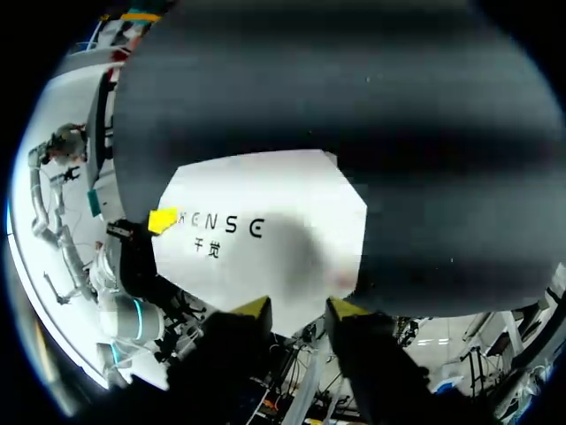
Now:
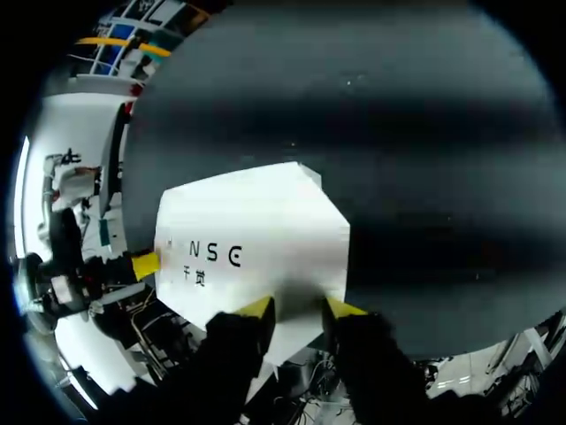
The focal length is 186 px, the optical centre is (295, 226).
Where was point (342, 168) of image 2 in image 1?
[355, 160]
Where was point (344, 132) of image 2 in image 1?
[360, 127]
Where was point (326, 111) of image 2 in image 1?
[345, 103]
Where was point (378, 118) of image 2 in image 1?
[393, 119]
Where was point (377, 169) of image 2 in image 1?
[385, 165]
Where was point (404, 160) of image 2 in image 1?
[409, 161]
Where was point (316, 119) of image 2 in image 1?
[334, 110]
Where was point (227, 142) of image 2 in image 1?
[241, 119]
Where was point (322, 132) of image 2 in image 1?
[339, 124]
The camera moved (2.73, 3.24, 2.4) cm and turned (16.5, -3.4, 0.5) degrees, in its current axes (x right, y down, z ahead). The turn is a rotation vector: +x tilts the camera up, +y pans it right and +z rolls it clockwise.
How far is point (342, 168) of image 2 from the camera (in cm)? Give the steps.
Same point in image 1: (355, 160)
Lens distortion: too large to triangulate
Depth by eye ≈ 14.3 cm
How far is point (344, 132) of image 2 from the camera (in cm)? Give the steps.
Same point in image 1: (360, 127)
Lens distortion: too large to triangulate
Depth by eye ≈ 13.8 cm
